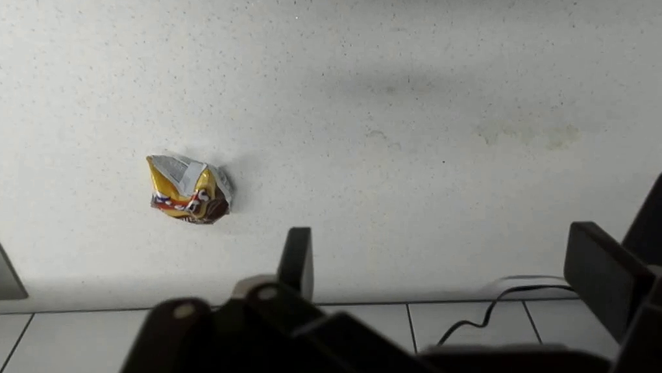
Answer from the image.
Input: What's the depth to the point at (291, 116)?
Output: Close to 0.570 m.
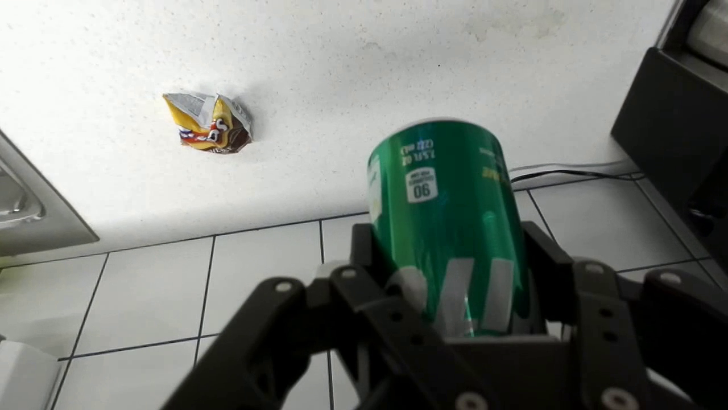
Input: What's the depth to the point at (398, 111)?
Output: Close to 0.630 m.
